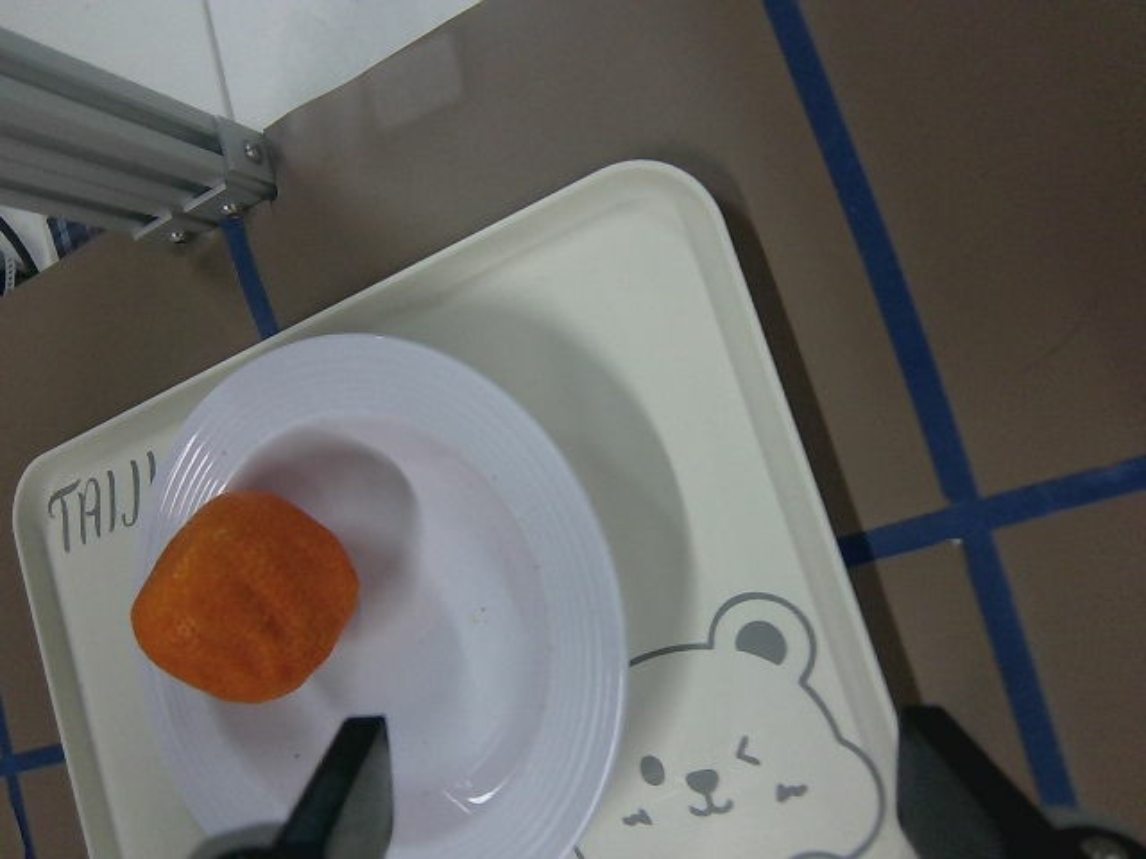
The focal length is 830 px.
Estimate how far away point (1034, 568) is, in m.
0.259
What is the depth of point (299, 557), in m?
0.295
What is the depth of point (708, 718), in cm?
29.4
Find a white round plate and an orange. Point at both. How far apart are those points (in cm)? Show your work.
White round plate: at (484, 639), depth ≈ 32.4 cm
Orange: at (248, 598), depth ≈ 28.2 cm
Difference across the image ≈ 7.9 cm
Depth difference = 32.4 − 28.2 = 4.2 cm
Total distance = √(difference across the image² + depth difference²) = √(7.9² + 4.2²) = 8.9 cm
